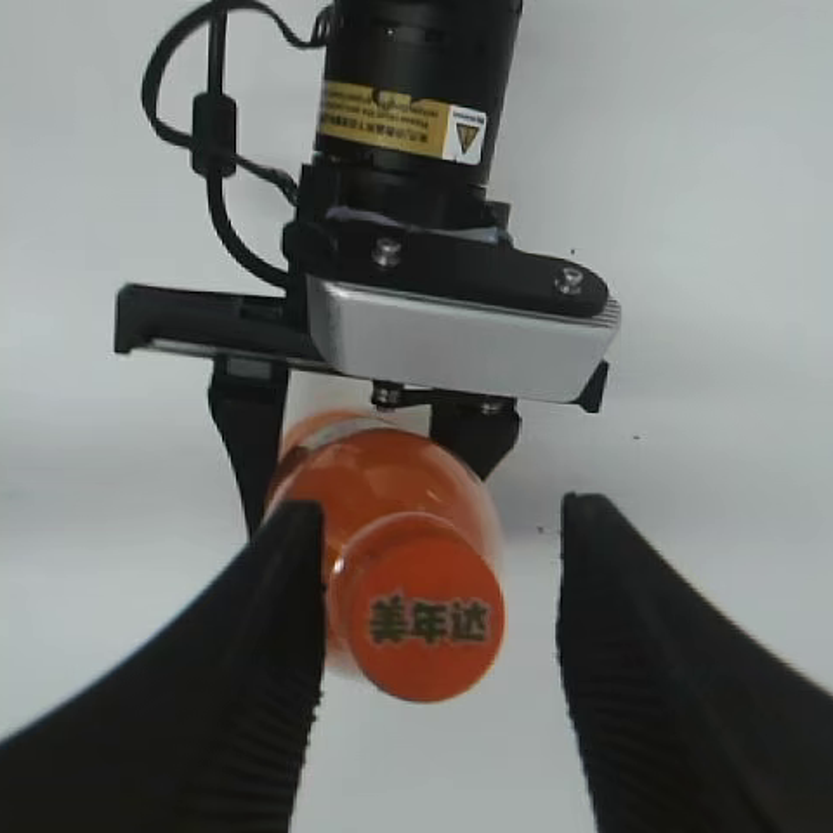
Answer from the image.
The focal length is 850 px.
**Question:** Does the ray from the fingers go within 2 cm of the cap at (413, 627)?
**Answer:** no

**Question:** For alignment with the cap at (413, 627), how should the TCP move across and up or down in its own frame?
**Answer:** It's 0.6 cm left and 3.3 cm down.

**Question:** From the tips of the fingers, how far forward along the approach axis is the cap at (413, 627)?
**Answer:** The cap at (413, 627) is 2.7 cm ahead.

